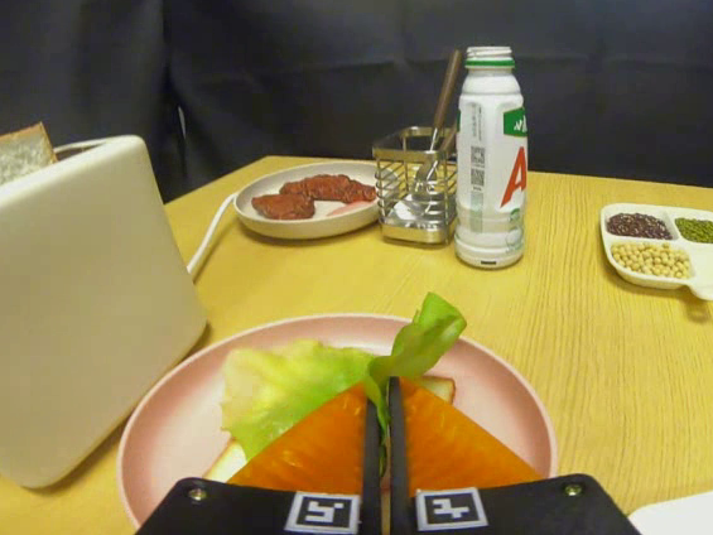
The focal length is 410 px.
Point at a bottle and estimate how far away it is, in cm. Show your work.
Position in the image: (489, 237)
Edges: (458, 156), (526, 158)
Apparent span = sqrt((526 - 458)**2 + (158 - 156)**2) = 68 px
Actual span ~ 5.4 cm
Distance = focal length * actual span / apparent span = 410 * 5.4 / 68 = 32.6 cm
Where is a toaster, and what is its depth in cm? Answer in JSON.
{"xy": [56, 326], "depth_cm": 15.5}
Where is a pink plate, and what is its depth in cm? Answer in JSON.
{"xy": [174, 439], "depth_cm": 17.3}
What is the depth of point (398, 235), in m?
0.404
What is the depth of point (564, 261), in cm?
34.1
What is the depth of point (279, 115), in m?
0.748
